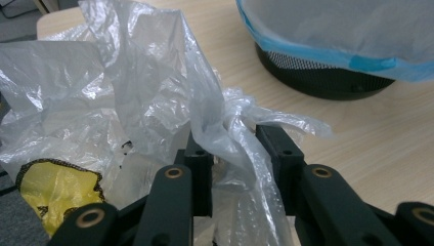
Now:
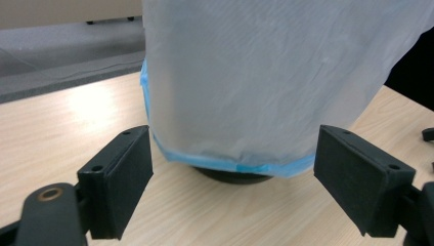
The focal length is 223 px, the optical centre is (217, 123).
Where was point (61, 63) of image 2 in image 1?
out of view
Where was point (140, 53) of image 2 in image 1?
out of view
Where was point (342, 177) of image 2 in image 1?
on the gripper
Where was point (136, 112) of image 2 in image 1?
[209, 20]
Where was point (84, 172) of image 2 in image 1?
on the gripper
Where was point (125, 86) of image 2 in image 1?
out of view
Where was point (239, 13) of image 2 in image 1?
out of view
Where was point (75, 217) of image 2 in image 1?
on the gripper
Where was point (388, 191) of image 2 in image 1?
on the gripper
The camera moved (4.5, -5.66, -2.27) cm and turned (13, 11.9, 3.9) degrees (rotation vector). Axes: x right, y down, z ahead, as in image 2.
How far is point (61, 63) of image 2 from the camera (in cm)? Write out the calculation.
Match in image 1: out of view, so can't triangulate
Estimated depth: about 157.7 cm
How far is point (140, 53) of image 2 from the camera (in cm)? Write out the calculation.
Match in image 1: out of view, so can't triangulate
Estimated depth: about 181.0 cm
